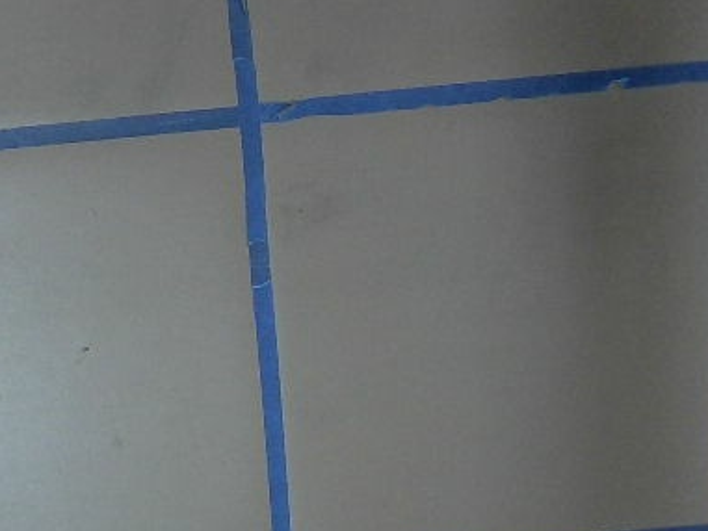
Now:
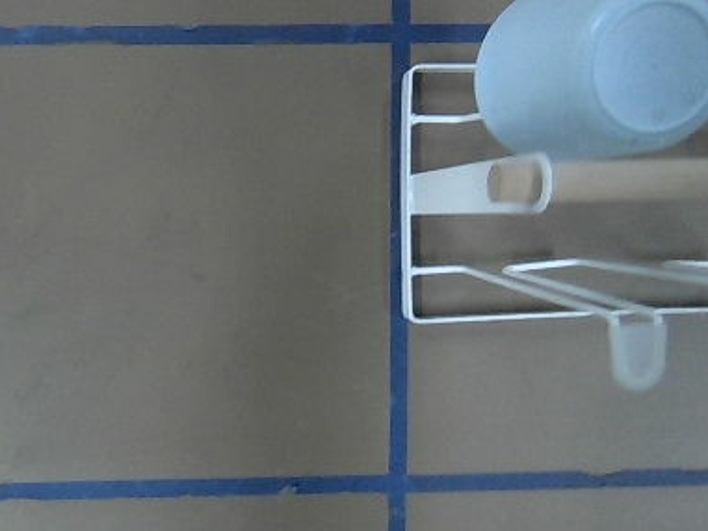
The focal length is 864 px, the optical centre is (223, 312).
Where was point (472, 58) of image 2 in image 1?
out of view
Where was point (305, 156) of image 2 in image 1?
out of view
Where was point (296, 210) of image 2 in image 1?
out of view
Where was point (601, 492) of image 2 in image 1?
out of view
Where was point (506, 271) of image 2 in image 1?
out of view
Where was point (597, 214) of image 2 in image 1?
out of view
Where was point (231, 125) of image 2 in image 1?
out of view
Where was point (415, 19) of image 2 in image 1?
out of view
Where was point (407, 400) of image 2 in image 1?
out of view
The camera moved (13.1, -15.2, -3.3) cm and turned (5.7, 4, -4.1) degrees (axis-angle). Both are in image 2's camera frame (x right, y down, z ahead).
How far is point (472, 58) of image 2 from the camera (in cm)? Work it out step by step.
Same point in image 1: out of view, so can't triangulate
Depth ≈ 45.1 cm
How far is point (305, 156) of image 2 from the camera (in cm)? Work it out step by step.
Same point in image 1: out of view, so can't triangulate
Depth ≈ 45.3 cm
